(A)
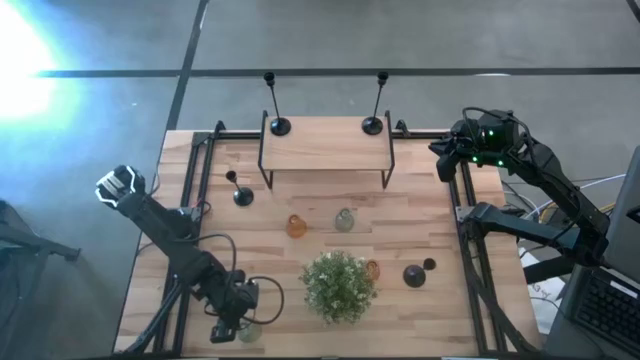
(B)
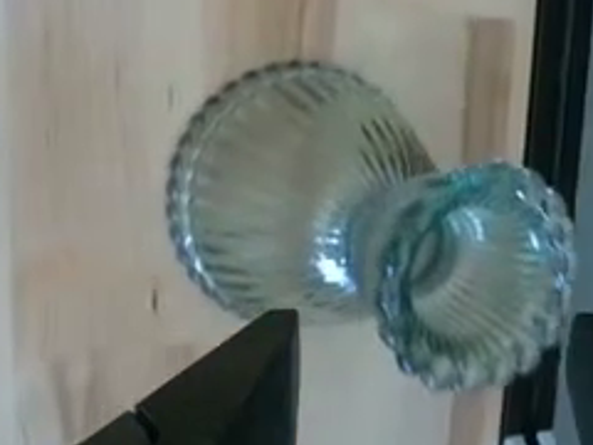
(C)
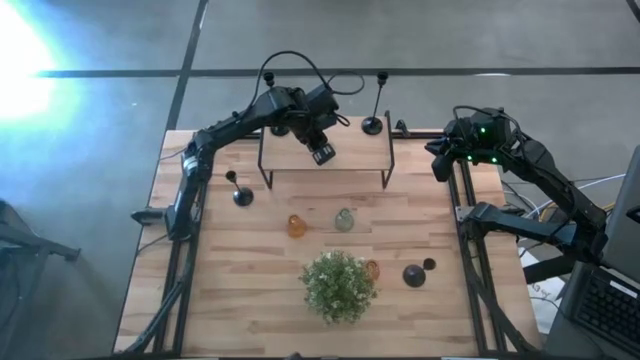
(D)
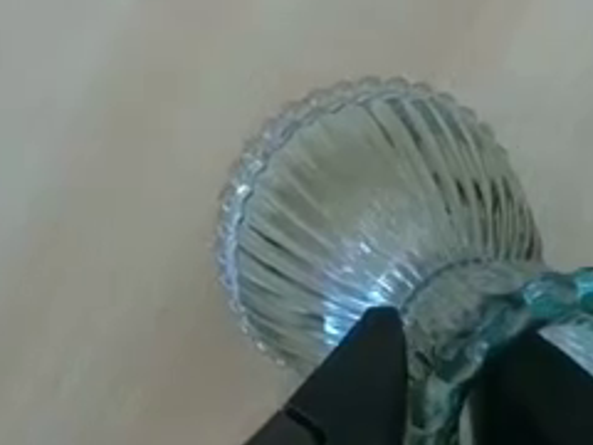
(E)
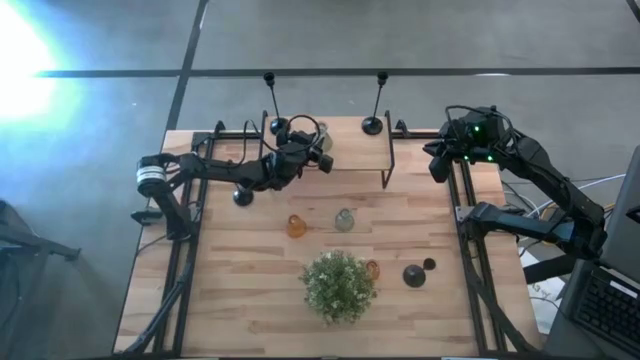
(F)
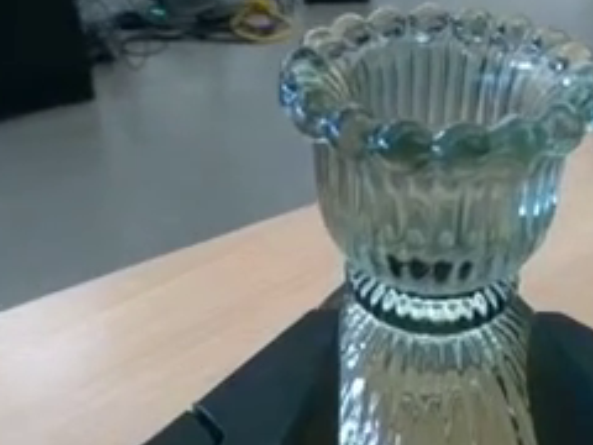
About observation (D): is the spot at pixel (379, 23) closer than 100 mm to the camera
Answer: No
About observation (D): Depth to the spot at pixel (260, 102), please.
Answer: 194 mm
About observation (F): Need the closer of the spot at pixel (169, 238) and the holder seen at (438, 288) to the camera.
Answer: The holder seen at (438, 288)
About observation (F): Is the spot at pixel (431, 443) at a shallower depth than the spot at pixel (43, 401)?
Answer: Yes
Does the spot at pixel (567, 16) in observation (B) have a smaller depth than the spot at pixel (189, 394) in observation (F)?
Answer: No
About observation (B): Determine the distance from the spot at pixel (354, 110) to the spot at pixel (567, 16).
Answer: 75 mm
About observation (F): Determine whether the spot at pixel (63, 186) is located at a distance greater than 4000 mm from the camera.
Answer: No
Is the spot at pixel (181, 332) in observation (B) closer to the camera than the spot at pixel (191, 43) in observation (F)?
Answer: Yes
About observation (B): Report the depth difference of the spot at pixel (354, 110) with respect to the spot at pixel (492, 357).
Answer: 69 mm
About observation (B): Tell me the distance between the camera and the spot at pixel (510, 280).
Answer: 137 mm
